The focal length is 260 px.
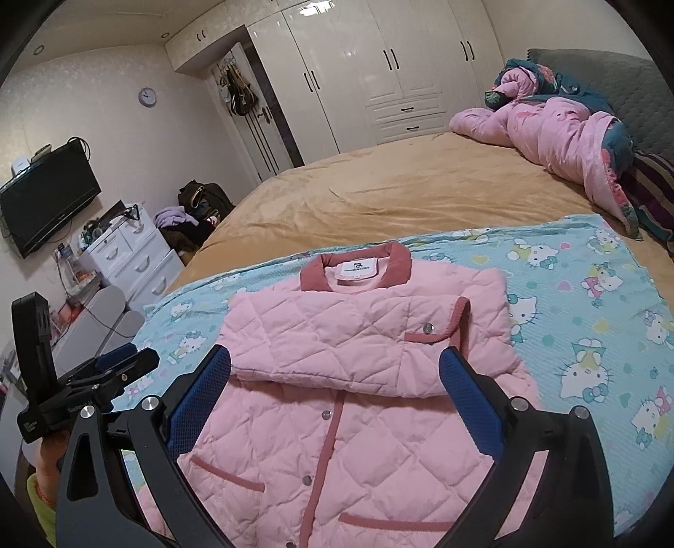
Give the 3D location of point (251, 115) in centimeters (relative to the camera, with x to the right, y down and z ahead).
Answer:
(-98.7, -191.9, 251.2)

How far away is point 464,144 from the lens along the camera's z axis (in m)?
1.127

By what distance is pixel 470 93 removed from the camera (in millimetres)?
1800

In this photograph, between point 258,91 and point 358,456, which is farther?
point 258,91

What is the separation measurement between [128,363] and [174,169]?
2.582 m

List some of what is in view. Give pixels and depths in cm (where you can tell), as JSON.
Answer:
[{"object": "pink quilted jacket", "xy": [337, 337], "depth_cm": 35.7}, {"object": "wall TV", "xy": [46, 198]}, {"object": "light blue cartoon-cat blanket", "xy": [589, 316]}]

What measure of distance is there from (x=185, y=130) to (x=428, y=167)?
2.581 metres

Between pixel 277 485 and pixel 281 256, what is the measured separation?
60.0 cm

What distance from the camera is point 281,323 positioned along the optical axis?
0.416m

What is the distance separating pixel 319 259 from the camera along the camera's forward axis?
1.882ft

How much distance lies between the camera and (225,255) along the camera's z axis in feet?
2.918

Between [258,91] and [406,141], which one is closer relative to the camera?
[406,141]

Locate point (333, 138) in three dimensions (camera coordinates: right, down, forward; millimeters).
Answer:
(-17, -1408, 2348)

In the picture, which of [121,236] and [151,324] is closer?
[151,324]

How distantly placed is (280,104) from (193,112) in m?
1.119

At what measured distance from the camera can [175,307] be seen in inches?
28.04

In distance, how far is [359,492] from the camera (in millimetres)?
214

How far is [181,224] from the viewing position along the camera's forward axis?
63.65 inches
